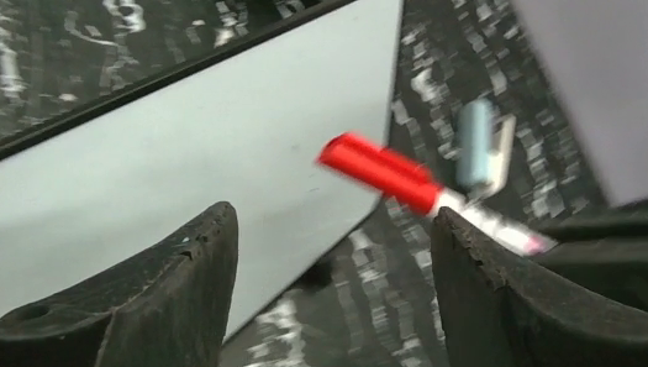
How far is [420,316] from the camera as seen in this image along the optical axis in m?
0.482

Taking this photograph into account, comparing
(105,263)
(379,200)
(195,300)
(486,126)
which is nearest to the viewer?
(195,300)

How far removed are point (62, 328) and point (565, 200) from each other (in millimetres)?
660

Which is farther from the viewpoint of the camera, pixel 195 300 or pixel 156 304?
pixel 195 300

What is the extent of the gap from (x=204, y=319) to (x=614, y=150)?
72.1 centimetres

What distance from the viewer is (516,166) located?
24.30 inches

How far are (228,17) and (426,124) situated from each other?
232 mm

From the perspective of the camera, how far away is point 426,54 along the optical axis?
24.04 inches

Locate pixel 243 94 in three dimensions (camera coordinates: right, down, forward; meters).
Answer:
(-0.040, -0.044, 0.265)

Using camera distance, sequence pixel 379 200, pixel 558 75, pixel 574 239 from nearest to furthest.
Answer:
pixel 574 239
pixel 379 200
pixel 558 75

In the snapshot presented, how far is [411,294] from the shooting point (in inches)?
19.09

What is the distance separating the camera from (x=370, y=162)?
172 mm

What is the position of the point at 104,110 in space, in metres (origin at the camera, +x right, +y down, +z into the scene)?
(-0.085, -0.029, 0.209)

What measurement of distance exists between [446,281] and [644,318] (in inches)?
2.37

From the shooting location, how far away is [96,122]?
20.8 cm

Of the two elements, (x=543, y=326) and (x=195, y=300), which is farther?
(x=195, y=300)

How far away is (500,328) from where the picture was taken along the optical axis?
8.5cm

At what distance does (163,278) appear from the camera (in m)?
0.091

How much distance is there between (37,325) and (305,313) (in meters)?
0.376

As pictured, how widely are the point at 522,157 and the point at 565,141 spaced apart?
0.326 ft

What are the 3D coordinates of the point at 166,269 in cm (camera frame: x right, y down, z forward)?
(-2.7, 1.5, 9.5)

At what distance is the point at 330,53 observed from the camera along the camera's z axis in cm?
30.7

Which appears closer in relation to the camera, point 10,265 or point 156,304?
point 156,304
